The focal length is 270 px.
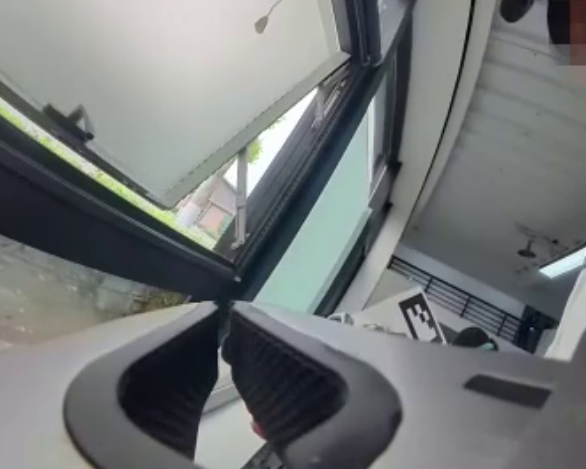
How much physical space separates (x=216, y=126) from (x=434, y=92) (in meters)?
1.543

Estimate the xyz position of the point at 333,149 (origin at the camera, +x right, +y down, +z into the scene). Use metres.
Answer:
(0.118, -0.230, 0.726)

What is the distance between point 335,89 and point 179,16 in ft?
1.679

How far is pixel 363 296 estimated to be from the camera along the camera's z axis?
123.75 inches

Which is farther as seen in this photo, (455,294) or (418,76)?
(455,294)

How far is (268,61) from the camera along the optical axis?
633 mm

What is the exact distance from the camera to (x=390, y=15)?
2.700ft

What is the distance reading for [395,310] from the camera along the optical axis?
22.9 cm

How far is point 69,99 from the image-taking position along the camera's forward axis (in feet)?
1.182

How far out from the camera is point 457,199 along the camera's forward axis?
294.0 cm

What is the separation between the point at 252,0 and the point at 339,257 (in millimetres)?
2059

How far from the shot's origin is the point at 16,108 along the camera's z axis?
27.9cm

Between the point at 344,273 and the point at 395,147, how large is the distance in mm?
1150

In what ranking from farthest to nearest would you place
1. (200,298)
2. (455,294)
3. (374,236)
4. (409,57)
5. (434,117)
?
1. (455,294)
2. (374,236)
3. (434,117)
4. (409,57)
5. (200,298)

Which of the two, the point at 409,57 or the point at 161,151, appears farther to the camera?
the point at 409,57

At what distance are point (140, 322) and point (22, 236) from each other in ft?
0.806

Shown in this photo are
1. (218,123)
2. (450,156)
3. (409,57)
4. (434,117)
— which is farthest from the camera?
(450,156)

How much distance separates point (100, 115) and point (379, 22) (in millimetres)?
787

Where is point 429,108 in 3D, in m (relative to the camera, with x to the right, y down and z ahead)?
(0.973, -0.806, 1.690)

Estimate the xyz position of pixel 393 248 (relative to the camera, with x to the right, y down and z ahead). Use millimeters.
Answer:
(1193, 186, 3261)

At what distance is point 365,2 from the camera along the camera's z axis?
0.543 meters

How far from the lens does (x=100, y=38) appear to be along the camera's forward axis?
32.0 centimetres

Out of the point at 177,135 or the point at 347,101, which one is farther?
the point at 347,101
